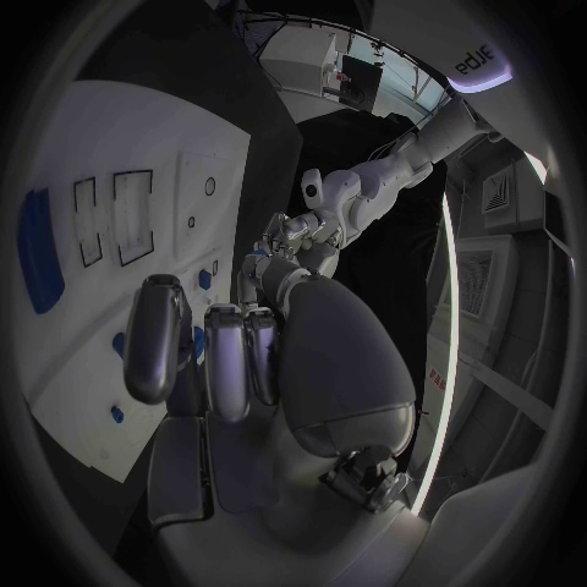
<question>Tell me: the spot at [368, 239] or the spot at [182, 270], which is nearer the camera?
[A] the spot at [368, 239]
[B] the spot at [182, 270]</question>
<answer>[B]</answer>
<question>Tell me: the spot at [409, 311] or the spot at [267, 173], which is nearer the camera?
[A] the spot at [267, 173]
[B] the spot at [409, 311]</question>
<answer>[A]</answer>
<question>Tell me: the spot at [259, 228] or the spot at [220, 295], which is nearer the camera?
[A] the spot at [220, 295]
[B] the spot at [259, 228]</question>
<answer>[A]</answer>
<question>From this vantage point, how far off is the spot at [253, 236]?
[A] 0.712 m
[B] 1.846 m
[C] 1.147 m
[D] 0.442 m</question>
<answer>[D]</answer>
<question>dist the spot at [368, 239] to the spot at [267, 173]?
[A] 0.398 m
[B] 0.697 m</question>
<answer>[B]</answer>
